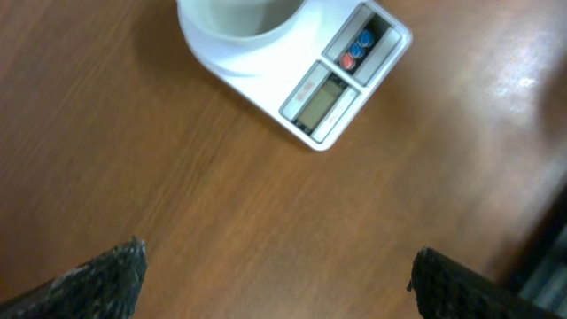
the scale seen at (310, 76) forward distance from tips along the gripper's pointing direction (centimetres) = 22.6
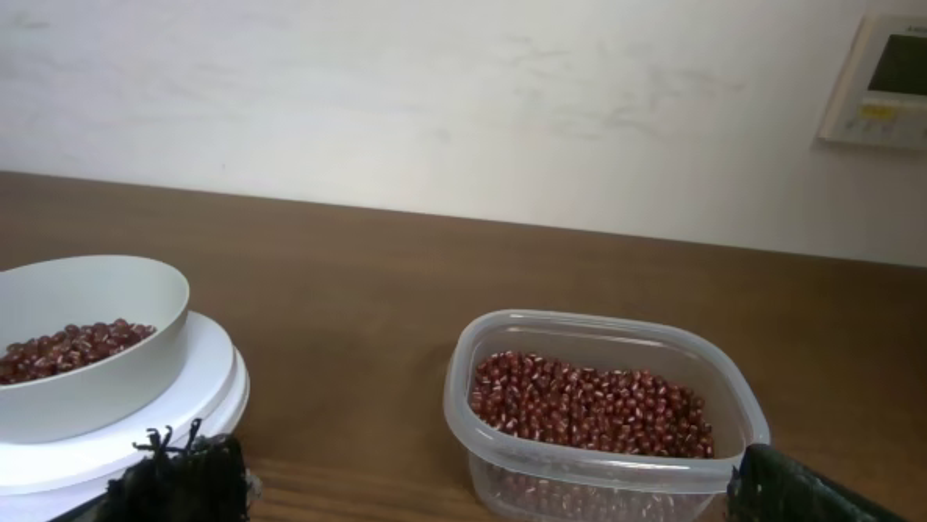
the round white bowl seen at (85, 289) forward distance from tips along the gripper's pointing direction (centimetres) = 20.0
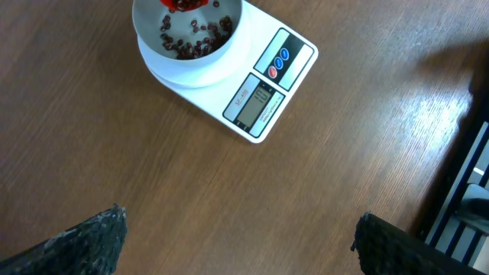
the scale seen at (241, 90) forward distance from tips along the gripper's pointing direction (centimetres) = 24.1
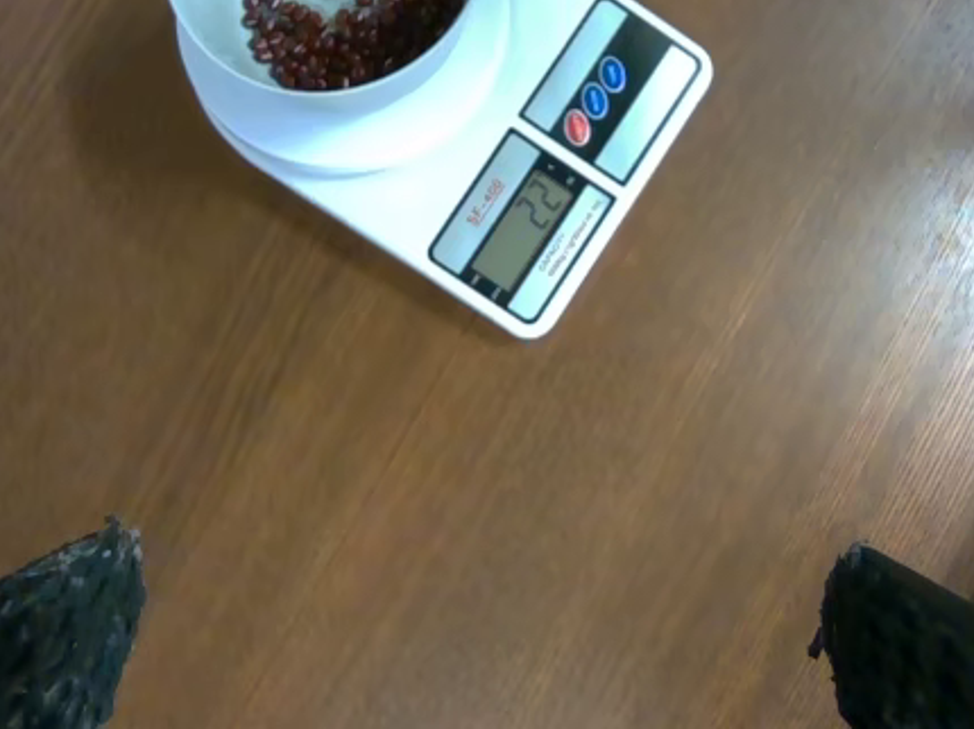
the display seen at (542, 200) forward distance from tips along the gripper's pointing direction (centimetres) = 24.0
